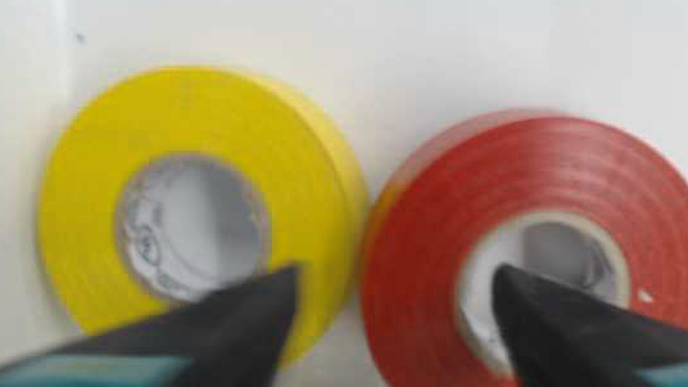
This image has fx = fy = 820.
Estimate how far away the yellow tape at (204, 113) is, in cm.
18.7
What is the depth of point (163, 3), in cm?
19.3
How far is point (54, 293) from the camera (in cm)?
20.7
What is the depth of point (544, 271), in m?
0.19
